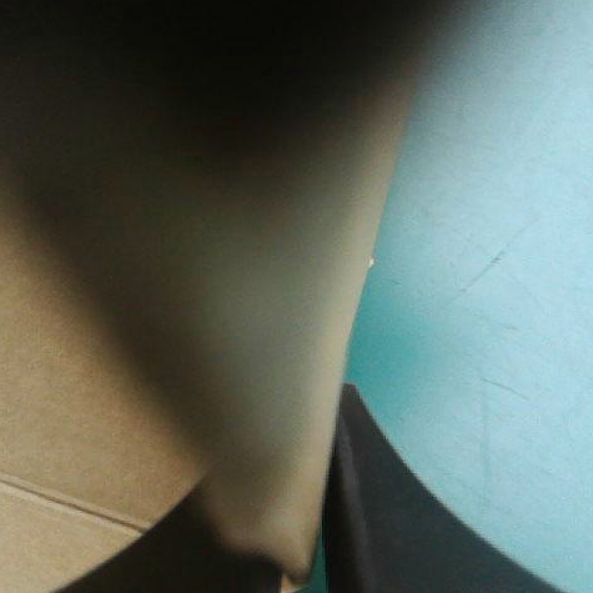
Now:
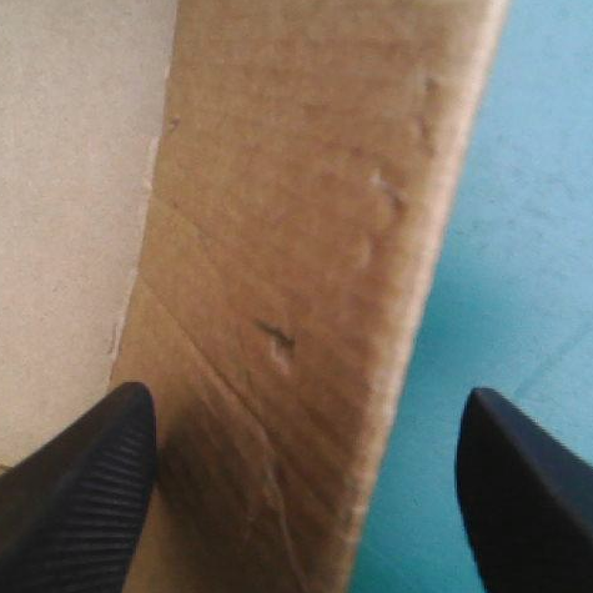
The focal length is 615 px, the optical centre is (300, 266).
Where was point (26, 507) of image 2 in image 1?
on the gripper
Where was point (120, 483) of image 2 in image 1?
on the gripper
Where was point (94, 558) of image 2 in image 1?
on the gripper
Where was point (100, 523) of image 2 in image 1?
on the gripper
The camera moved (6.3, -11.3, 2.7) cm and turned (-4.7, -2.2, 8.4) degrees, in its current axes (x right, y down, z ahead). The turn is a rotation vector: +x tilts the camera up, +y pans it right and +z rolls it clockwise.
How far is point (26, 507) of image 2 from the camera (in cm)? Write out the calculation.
Match in image 1: it moves with the camera, so can't triangulate
Depth ≈ 7.6 cm
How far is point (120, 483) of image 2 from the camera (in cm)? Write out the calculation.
Match in image 1: it moves with the camera, so can't triangulate
Depth ≈ 10.1 cm
